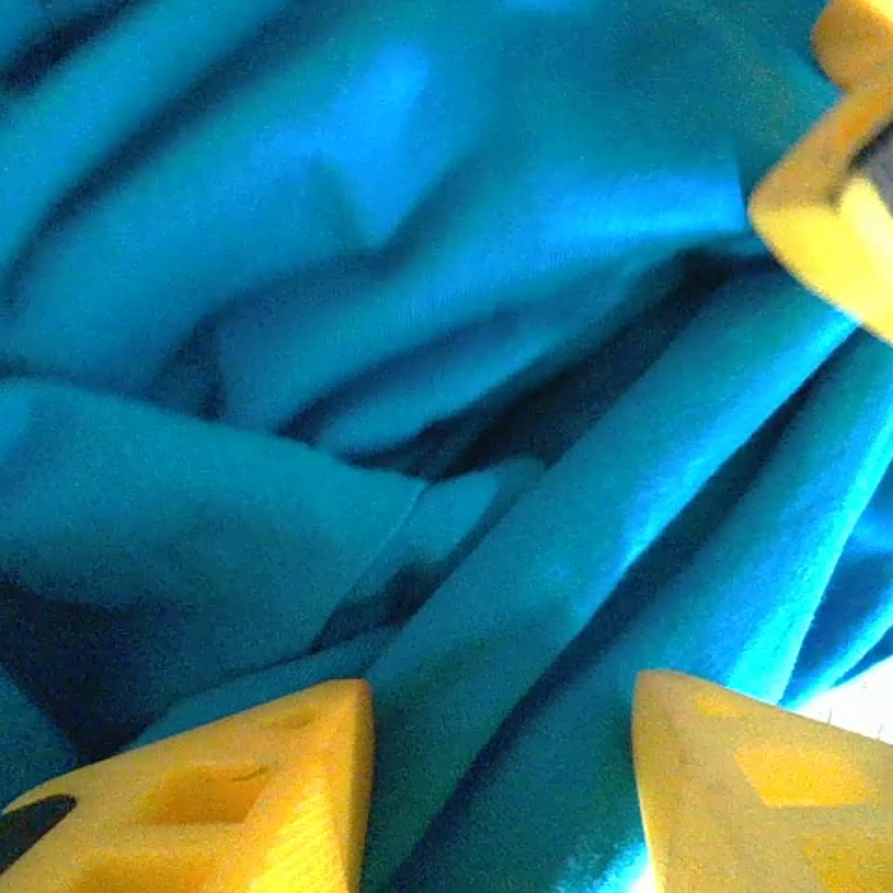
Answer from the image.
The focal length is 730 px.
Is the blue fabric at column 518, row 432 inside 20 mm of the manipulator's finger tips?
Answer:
No
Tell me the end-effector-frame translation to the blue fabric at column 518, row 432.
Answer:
Right by 3 mm / up by 21 mm / forward by 41 mm
